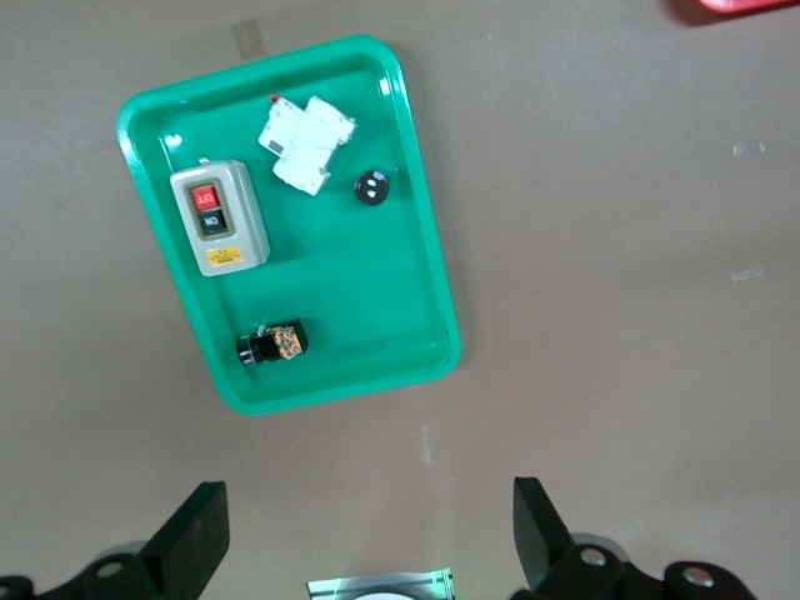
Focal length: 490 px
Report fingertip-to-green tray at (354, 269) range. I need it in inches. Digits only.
13.9
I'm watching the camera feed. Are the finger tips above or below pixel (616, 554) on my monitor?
above
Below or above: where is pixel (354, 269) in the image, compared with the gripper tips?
above
